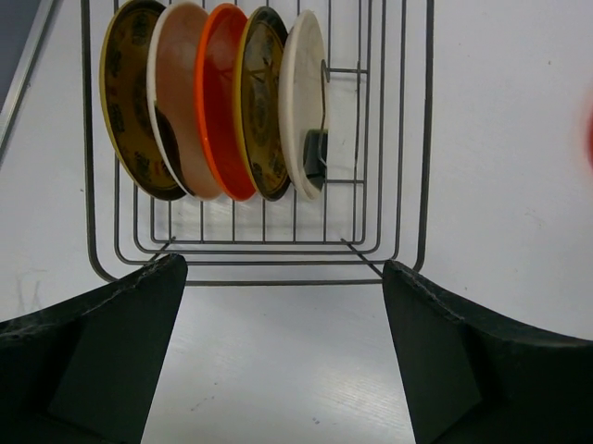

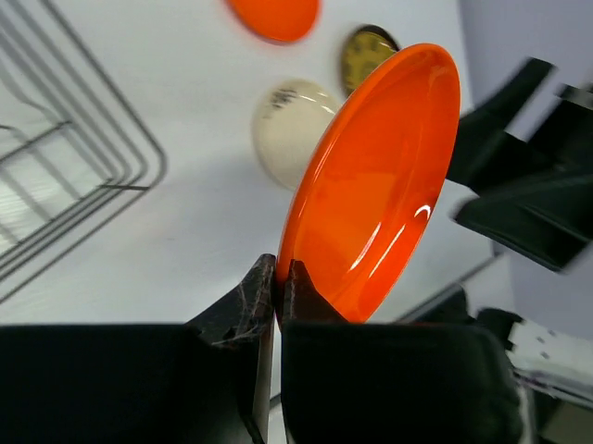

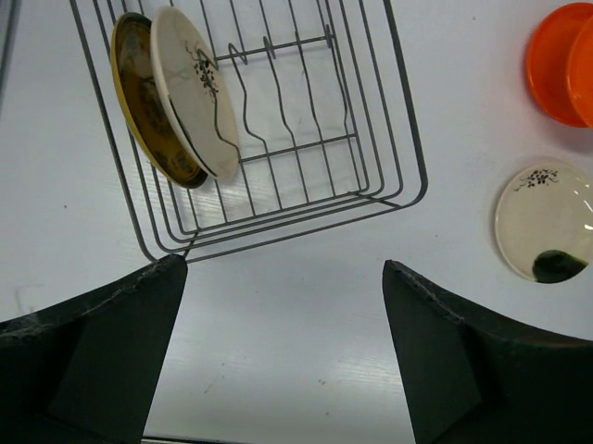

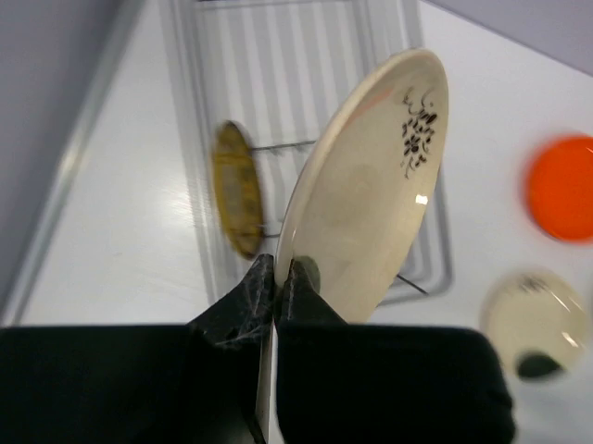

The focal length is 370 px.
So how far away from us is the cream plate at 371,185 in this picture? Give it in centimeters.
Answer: 19.8 cm.
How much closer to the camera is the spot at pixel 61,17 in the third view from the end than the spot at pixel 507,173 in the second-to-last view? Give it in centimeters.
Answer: 11.3 cm.
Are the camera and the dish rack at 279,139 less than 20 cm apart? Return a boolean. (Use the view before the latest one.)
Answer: False
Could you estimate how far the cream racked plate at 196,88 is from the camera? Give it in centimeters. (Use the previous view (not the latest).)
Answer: 31.7 cm.
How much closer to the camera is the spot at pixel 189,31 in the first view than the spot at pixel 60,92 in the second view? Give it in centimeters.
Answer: 9.6 cm.
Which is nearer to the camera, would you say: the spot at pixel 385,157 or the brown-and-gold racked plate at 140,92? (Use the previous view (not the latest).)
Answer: The brown-and-gold racked plate at 140,92.
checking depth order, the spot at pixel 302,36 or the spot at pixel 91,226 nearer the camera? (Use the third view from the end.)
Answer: The spot at pixel 91,226.
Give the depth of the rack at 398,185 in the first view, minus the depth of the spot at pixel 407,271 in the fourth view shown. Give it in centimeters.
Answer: -10.0 cm.
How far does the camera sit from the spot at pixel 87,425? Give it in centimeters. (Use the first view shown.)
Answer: 8.4 cm.
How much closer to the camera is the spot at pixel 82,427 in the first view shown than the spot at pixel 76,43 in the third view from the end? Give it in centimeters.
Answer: 26.4 cm.
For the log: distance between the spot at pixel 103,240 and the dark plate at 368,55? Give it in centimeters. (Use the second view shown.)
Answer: 46.6 cm.
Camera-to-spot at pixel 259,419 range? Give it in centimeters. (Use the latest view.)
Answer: 8.4 cm.
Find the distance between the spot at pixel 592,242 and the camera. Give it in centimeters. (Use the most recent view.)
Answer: 52.5 cm.
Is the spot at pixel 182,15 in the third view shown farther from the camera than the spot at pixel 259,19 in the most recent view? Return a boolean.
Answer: False
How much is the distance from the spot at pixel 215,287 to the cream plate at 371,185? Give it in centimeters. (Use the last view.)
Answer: 31.6 cm.
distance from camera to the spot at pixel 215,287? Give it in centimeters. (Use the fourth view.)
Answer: 46.1 cm.
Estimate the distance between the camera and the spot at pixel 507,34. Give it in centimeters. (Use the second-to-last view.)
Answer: 44.6 cm.
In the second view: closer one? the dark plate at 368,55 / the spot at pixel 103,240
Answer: The spot at pixel 103,240.
